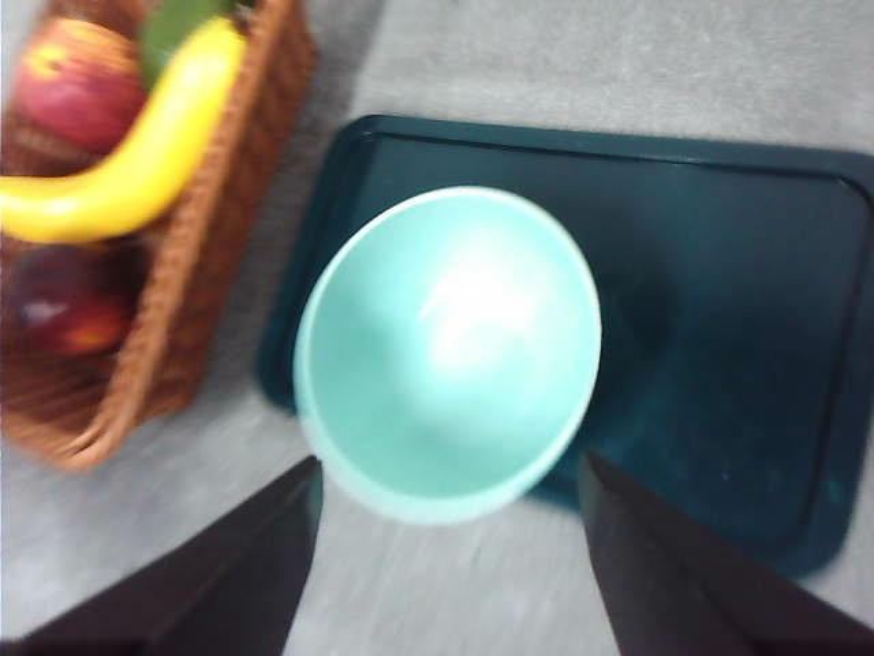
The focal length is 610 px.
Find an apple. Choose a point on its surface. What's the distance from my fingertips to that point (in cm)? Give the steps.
Where the fingertips would meet: pixel (452, 474), depth ≈ 12.3 cm
Apple: pixel (81, 86), depth ≈ 33.4 cm
Forward = object depth - fingertip depth = 33.4 - 12.3 = 21.1 cm
Right of the fingertips ≈ -19.9 cm
Down from the fingertips ≈ -15.9 cm
Distance = √(forward² + right² + down²) = √(21.1² + (-19.9)² + (-15.9)²) = 33.1 cm
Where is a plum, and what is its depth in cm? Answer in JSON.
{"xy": [62, 302], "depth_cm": 30.8}
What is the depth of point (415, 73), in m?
0.335
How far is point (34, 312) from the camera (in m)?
0.307
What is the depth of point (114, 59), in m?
0.337
